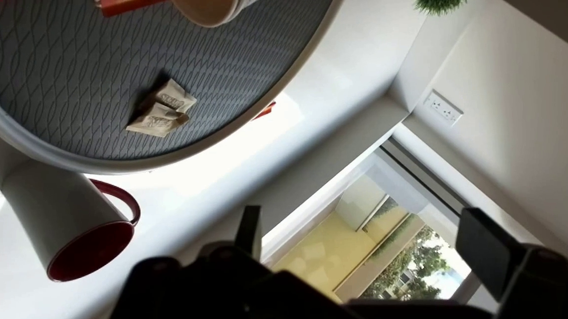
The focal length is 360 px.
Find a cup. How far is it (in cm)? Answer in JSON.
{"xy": [80, 232], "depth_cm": 32.6}
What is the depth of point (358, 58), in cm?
76.3
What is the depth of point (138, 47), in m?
0.336
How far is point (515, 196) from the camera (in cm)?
108.1
